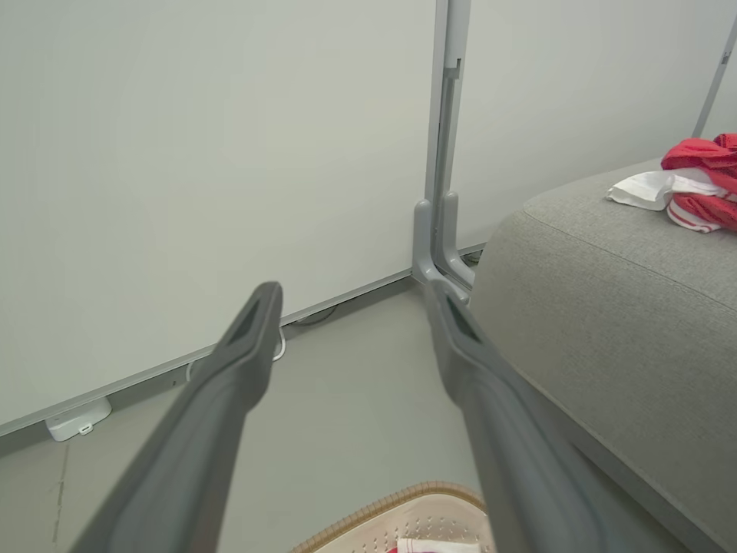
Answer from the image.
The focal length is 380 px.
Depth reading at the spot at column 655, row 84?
98.4 centimetres
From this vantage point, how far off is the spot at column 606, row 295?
40.9 centimetres
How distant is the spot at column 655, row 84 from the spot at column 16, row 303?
146.6 centimetres
